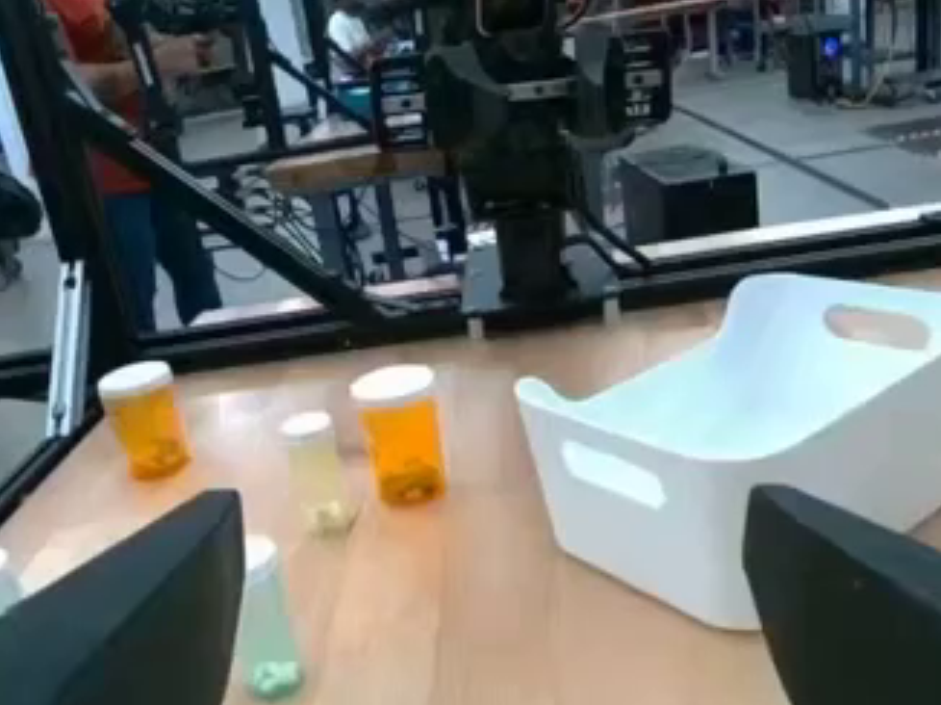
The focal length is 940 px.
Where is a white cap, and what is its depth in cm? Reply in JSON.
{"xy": [399, 385], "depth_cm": 50.5}
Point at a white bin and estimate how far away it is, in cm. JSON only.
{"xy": [769, 388], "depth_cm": 50.8}
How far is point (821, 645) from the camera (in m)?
0.093
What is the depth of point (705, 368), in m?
0.505
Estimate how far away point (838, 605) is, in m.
0.090
